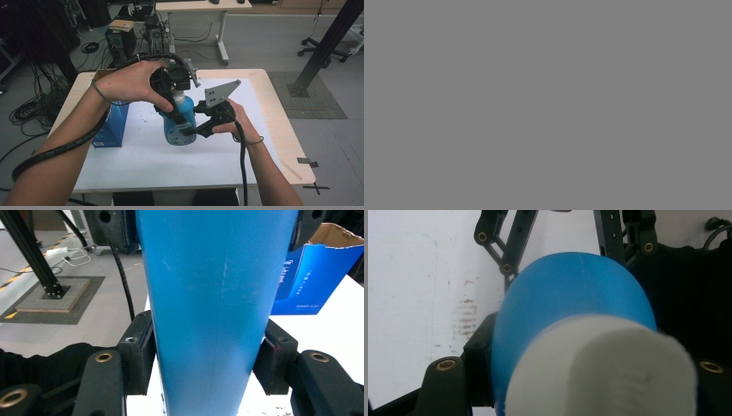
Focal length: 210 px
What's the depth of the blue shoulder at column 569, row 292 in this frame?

0.077 metres.

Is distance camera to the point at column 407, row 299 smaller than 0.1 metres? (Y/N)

N

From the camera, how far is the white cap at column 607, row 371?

0.056 metres, roughly.

